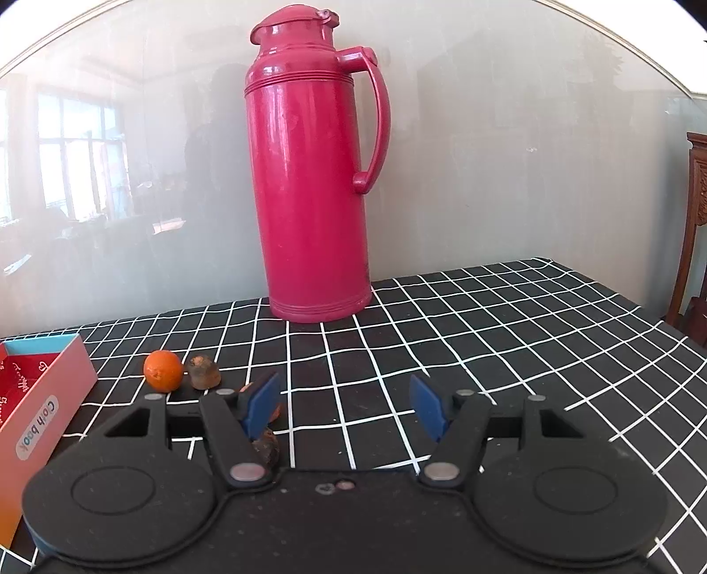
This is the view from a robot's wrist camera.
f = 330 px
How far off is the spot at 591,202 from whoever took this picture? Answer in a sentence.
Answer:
Relative to the camera, the spot at 591,202 sits at a depth of 20.6 inches.
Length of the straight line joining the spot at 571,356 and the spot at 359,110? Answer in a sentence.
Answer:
Going straight from the spot at 571,356 to the spot at 359,110 covers 15.9 inches.
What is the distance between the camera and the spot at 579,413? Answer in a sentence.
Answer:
The camera is separated from the spot at 579,413 by 7.8 inches.
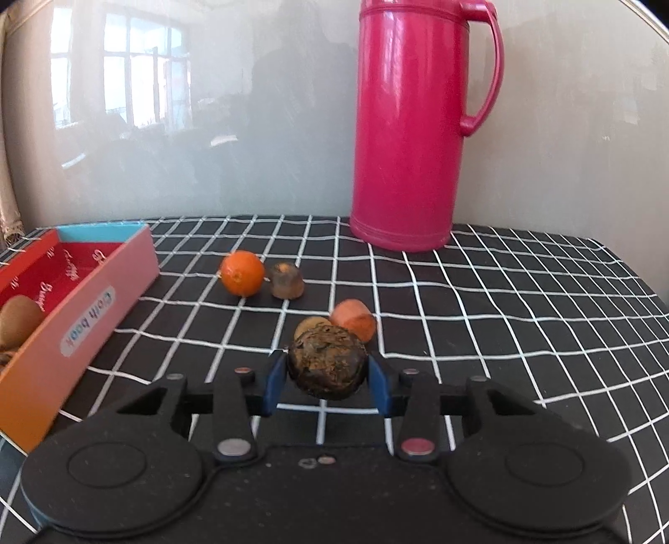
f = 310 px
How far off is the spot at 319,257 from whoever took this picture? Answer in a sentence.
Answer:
Relative to the camera, the spot at 319,257 sits at a depth of 13.2 inches.
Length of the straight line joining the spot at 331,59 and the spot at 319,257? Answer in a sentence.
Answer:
Going straight from the spot at 331,59 to the spot at 319,257 covers 11.0 inches.
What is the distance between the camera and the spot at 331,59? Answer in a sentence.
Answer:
The camera is separated from the spot at 331,59 by 13.7 inches.
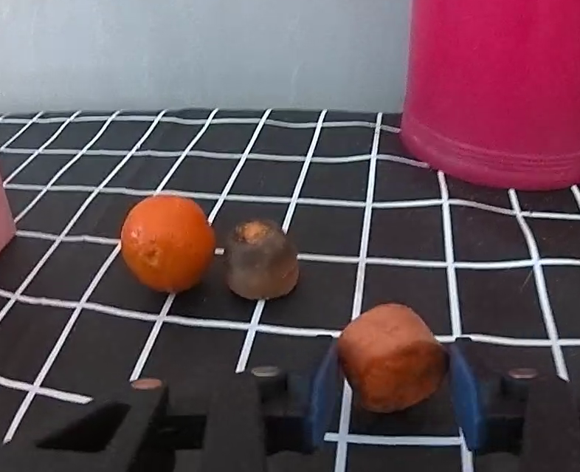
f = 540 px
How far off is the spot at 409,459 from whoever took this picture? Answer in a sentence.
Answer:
Relative to the camera, the spot at 409,459 sits at a depth of 6.2 inches.
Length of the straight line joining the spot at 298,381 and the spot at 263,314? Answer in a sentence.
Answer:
Going straight from the spot at 298,381 to the spot at 263,314 covers 4.7 inches.
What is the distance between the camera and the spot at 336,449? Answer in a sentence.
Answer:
The camera is separated from the spot at 336,449 by 6.4 inches.
